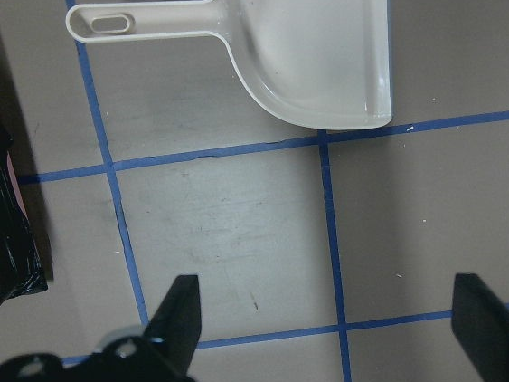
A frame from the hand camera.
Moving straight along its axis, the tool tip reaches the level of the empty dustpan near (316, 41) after 0.310 meters.
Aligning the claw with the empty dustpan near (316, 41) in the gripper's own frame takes 0.002 meters to the right and 0.117 meters up.
